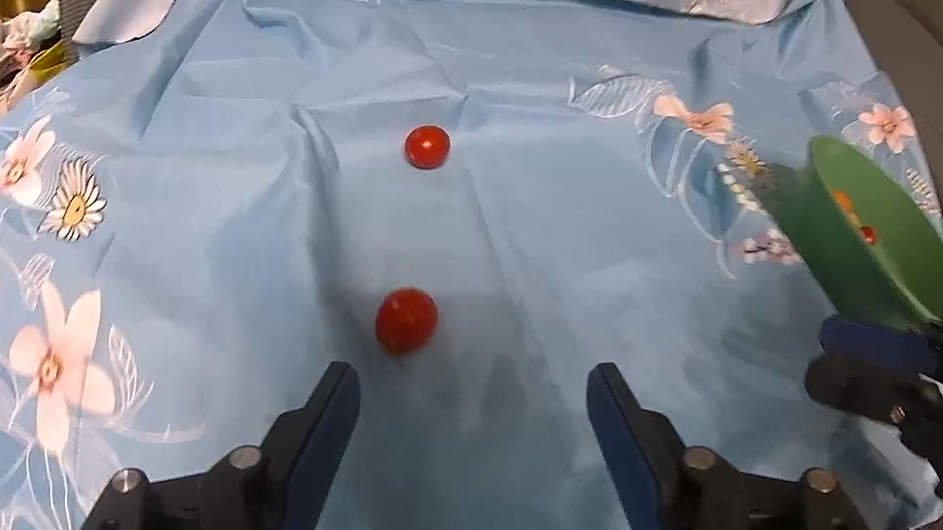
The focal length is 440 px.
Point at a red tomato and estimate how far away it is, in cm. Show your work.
Position in the image: (405, 322)
Endpoints: (406, 288), (406, 352)
Span in the image = 352 − 288 = 64 px
Physical span ≈ 2.7 cm
Depth = focal length × physical span ÷ span in the image = 440 × 2.7 ÷ 64 = 18.6 cm
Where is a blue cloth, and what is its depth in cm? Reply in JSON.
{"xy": [193, 221], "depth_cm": 20.3}
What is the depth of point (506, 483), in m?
0.162
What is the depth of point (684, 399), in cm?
19.7
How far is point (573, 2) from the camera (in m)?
0.524
